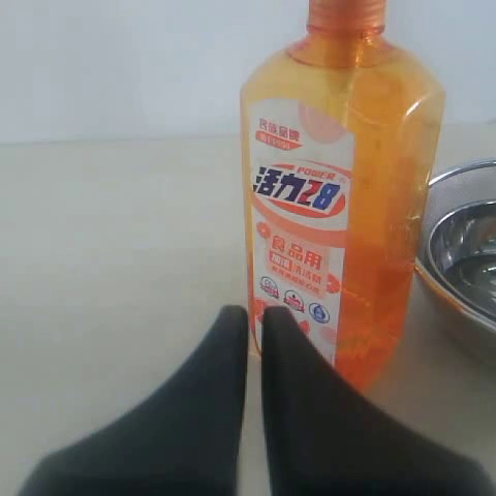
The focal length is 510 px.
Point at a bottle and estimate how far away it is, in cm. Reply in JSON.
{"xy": [348, 208], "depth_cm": 24.3}
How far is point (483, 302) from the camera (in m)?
0.343
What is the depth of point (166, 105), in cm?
65.2
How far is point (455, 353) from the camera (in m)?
0.346
